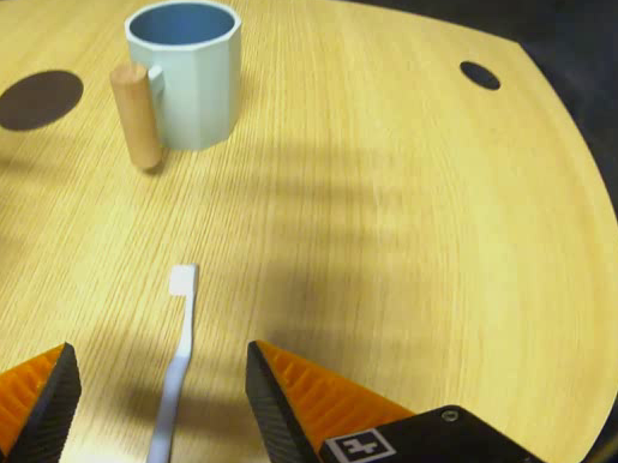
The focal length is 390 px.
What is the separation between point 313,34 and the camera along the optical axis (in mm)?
397

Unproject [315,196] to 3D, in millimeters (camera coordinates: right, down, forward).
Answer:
(5, -29, 286)

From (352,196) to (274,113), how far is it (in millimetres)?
108

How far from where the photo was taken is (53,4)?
377 mm

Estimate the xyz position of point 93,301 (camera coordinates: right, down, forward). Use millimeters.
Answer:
(-132, 55, 214)

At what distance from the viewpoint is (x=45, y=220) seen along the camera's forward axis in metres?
0.230

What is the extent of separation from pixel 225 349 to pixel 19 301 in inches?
5.57

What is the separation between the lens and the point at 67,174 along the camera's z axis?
0.828ft

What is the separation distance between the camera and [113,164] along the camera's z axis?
265mm

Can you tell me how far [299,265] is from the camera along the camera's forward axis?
10.15 inches

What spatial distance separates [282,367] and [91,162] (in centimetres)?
24.0

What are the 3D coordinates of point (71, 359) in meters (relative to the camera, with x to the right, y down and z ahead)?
(-0.079, 0.056, 0.112)

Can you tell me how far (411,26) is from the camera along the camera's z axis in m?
0.448

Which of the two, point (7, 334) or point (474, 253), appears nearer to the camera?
point (7, 334)

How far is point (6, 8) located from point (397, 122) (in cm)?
59.7

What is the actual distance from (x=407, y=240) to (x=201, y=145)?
179 mm

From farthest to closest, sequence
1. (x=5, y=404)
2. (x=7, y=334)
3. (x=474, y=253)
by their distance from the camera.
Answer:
(x=474, y=253)
(x=7, y=334)
(x=5, y=404)

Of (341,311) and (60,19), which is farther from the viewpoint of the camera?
(60,19)

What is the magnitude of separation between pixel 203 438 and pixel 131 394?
0.054 metres

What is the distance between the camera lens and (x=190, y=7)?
23.1 centimetres

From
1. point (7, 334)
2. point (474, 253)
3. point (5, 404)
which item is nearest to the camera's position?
point (5, 404)

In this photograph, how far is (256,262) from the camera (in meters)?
0.254

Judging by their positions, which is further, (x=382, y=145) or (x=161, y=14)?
(x=382, y=145)
